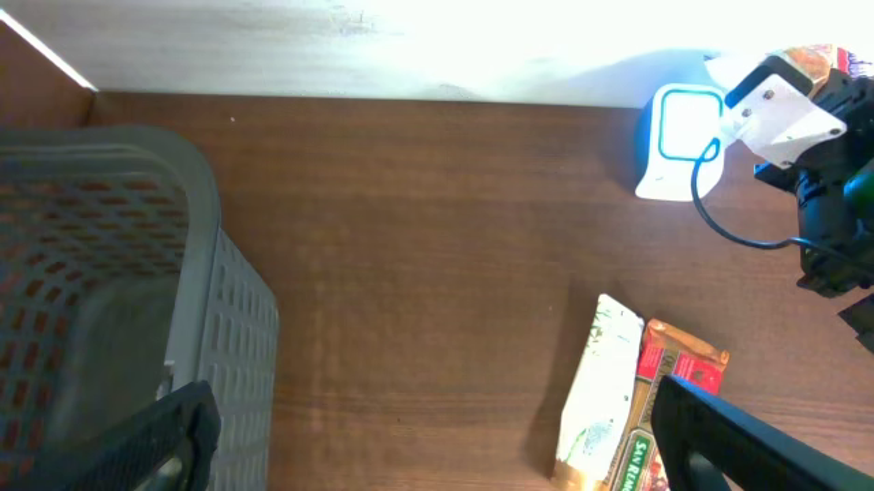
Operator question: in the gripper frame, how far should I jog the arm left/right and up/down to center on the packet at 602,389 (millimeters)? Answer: 176 mm right, 274 mm down.
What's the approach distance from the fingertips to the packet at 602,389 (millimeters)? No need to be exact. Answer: 289 mm.
